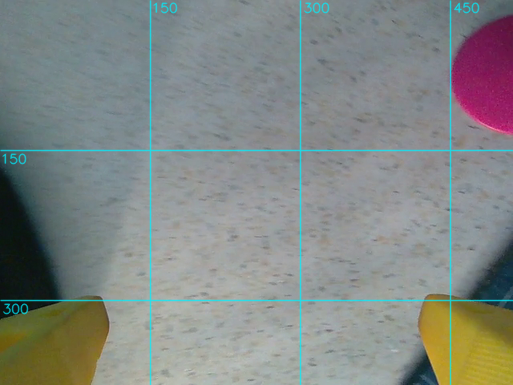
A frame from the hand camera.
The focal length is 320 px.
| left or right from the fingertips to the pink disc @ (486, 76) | Right |
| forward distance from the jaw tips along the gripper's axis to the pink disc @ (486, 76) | 12.8 cm |
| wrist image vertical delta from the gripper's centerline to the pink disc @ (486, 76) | Up by 5.4 cm |
